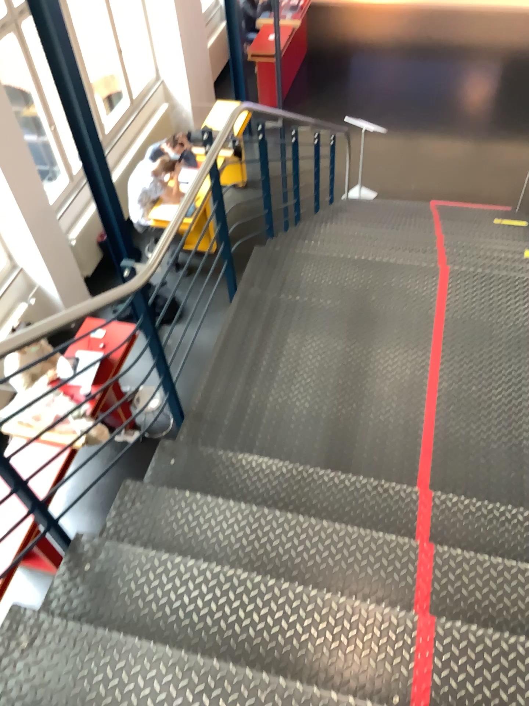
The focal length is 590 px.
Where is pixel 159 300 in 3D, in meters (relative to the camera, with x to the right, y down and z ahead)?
(-0.43, -0.19, 2.47)

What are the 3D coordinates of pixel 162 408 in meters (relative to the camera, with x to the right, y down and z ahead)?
(-0.45, 0.28, 2.62)

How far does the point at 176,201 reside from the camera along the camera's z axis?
7.59 feet

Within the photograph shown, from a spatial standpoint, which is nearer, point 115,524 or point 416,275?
point 115,524

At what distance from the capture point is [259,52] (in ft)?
12.9

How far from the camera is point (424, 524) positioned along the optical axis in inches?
69.3

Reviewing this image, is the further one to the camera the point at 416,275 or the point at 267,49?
the point at 267,49

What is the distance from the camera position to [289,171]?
14.1ft

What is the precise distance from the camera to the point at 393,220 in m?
4.37

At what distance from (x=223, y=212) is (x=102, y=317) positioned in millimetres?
1269

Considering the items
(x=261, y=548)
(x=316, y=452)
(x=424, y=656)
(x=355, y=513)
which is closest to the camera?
(x=424, y=656)

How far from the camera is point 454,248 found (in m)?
4.02

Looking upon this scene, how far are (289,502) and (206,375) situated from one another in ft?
3.01

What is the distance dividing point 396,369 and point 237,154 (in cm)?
157

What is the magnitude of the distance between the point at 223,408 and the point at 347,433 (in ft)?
1.97

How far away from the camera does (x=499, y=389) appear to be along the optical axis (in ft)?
9.16

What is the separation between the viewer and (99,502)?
2.19 meters

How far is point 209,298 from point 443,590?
1.85m

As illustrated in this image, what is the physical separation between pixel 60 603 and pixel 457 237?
3.59 metres

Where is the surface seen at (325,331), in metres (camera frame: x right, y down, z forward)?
(0.33, -0.08, 3.15)

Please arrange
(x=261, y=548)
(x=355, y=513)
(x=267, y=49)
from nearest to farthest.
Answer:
(x=261, y=548), (x=355, y=513), (x=267, y=49)

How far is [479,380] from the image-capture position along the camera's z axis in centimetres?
285

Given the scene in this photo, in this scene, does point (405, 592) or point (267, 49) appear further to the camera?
point (267, 49)
